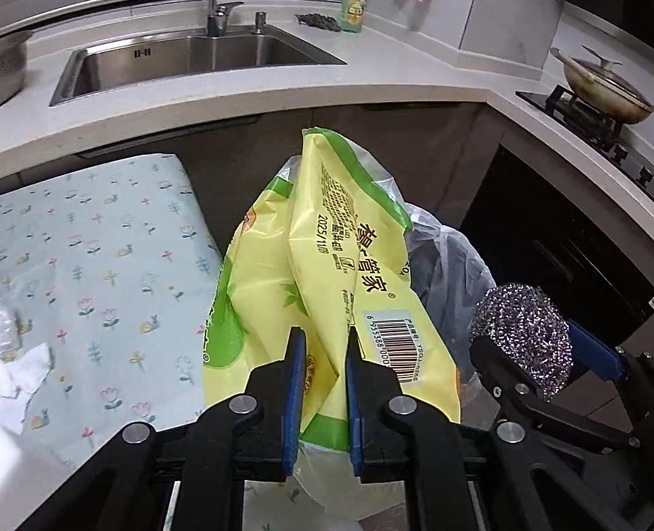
Give me the depth of the spot at (x=382, y=180). In m, please. Tell me briefly. Looks like 0.187 meters.
Give me the depth of the spot at (x=580, y=105). In m, please. Tell me briefly. Looks like 0.795 meters.
Give me the depth of the spot at (x=249, y=228). In m, please. Tell me briefly. Looks like 0.147 meters.
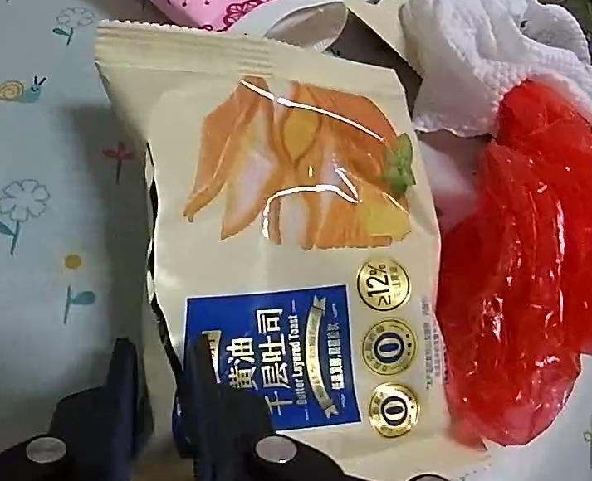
Give me the depth of the spot at (x=134, y=402). In m, please. Tell me briefly. Looks like 0.100 meters.
Give me the depth of the spot at (x=516, y=434). In m, please. Tell me briefly. Looks like 0.135 meters.
Give me the depth of the spot at (x=152, y=395). In m, please. Tell me briefly. Looks like 0.114 meters.
